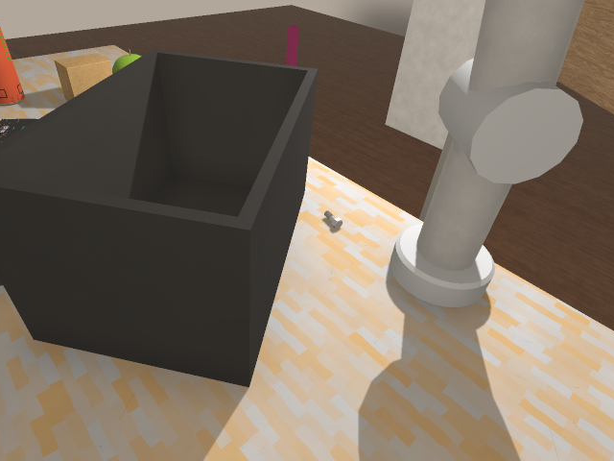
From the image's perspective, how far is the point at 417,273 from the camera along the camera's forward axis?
16.33 inches

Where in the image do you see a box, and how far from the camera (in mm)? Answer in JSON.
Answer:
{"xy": [82, 73], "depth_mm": 692}

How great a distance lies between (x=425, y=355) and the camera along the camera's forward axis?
378 mm

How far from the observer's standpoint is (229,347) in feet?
0.992

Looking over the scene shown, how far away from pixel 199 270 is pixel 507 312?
1.089 ft

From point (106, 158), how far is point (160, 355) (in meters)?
0.207

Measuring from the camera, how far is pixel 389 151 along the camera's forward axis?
2624 mm

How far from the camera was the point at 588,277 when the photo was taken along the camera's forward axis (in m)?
1.854

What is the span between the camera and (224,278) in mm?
255

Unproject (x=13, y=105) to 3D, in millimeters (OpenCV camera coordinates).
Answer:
(-539, -230, 705)

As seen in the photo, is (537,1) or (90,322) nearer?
(537,1)

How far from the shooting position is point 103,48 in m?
0.997

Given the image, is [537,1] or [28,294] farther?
[28,294]

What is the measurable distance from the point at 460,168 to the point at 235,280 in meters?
0.224

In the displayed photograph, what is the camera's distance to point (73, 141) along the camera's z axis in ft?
1.119

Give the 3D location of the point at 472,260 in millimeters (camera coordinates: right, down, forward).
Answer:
(166, 31, 419)

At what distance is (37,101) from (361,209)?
643mm
